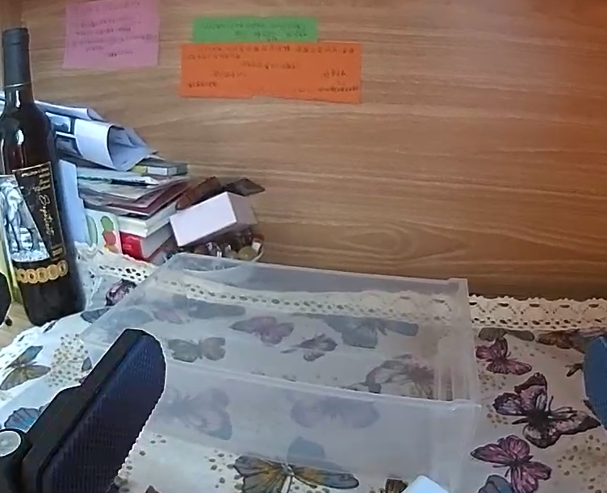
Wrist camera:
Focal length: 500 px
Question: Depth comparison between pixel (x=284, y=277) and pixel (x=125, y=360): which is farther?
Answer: Pixel (x=284, y=277)

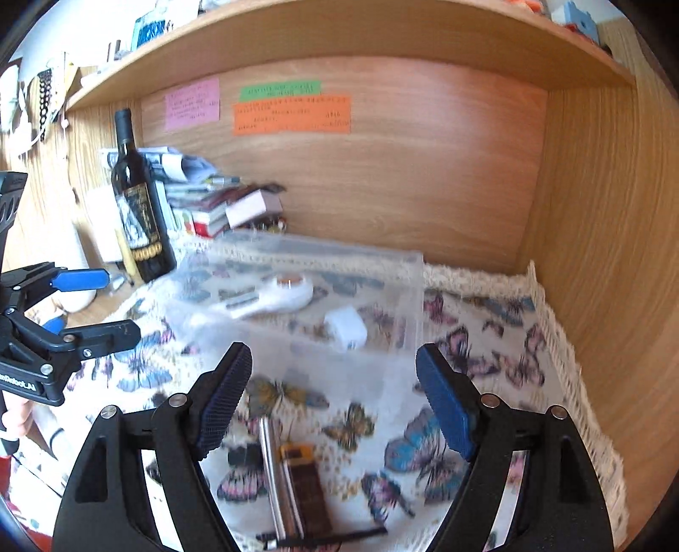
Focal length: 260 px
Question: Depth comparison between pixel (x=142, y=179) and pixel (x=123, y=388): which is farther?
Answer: Pixel (x=142, y=179)

